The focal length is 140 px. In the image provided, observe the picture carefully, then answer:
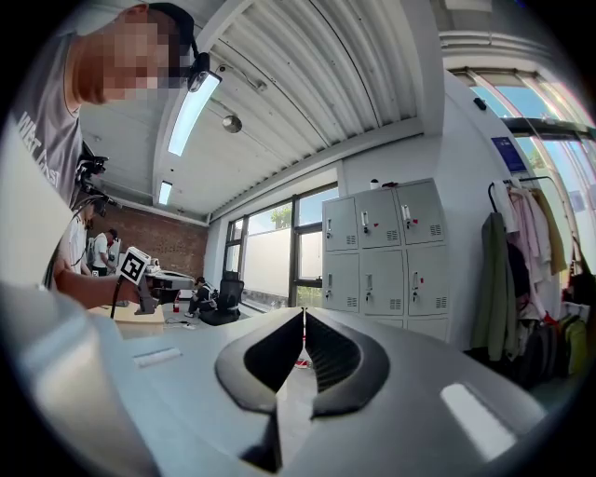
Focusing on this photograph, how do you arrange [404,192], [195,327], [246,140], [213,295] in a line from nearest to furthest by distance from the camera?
[404,192] < [246,140] < [195,327] < [213,295]

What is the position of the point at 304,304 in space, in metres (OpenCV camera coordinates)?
(0.085, 1.035, 2.001)

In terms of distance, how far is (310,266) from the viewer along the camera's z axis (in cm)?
207.7

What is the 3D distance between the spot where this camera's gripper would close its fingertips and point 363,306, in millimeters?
956

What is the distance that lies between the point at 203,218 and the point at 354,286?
5073mm

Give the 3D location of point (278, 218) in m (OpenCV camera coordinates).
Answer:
(-0.411, -0.351, 2.780)

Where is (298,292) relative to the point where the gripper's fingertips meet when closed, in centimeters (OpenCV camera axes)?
(-0.7, 83.0, 200.9)

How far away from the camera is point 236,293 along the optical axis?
2.20 meters

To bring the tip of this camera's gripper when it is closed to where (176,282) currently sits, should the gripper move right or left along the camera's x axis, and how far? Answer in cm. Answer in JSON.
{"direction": "left", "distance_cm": 30.2}

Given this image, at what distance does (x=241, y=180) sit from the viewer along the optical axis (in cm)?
253.9

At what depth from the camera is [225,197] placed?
3.23 metres

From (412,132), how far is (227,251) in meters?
4.63

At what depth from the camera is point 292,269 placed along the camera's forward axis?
2.18 meters

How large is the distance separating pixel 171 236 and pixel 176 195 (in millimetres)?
1469

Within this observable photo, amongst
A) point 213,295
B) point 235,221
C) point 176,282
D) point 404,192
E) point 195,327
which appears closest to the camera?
point 176,282

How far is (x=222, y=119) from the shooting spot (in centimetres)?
127.8

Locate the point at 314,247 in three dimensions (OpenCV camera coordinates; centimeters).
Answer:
(22.4, 17.2, 209.3)

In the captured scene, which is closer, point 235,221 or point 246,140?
point 246,140

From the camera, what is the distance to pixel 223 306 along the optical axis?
6.881ft

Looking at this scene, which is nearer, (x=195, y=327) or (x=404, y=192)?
(x=404, y=192)

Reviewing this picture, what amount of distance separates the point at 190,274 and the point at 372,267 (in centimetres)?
510.8

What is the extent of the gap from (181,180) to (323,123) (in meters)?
2.94

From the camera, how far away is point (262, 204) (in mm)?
2917

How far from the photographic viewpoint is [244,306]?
280.1 centimetres

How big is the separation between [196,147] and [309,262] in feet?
8.15

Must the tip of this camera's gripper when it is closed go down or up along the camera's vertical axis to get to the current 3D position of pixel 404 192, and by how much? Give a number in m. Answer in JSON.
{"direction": "up", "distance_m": 0.358}

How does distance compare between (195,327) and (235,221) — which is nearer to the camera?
(195,327)
